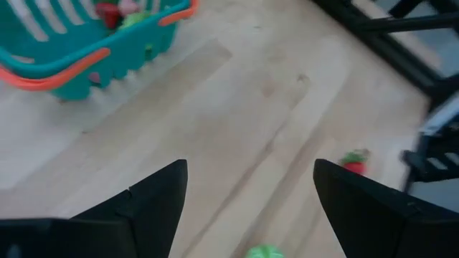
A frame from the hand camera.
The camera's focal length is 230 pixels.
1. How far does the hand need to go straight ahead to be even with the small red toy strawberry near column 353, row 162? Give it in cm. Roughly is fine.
23
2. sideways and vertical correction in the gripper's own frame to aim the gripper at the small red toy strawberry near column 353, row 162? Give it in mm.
180 to the right and 114 down
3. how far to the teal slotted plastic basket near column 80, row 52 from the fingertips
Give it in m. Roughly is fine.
0.21
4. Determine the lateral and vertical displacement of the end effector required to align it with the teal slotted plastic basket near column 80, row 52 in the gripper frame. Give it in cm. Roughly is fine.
15 to the left and 5 up
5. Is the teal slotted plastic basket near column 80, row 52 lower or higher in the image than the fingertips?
higher
